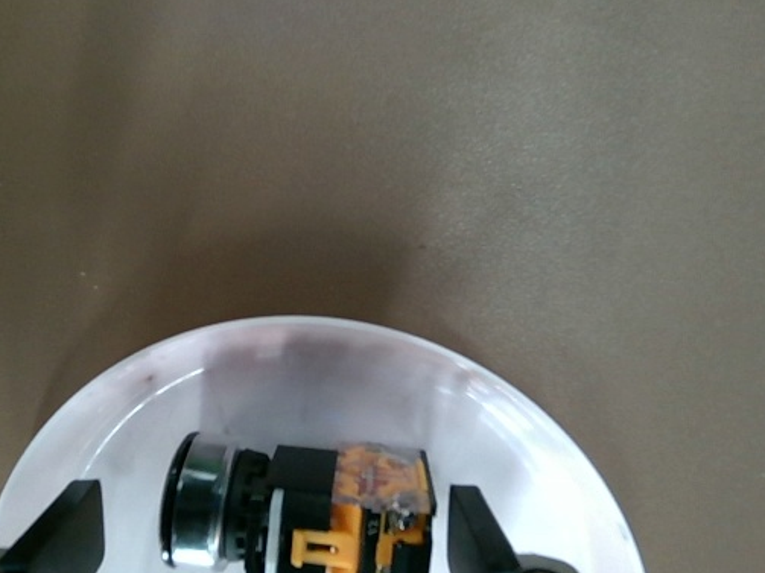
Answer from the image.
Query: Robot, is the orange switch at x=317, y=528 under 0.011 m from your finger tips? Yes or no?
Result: no
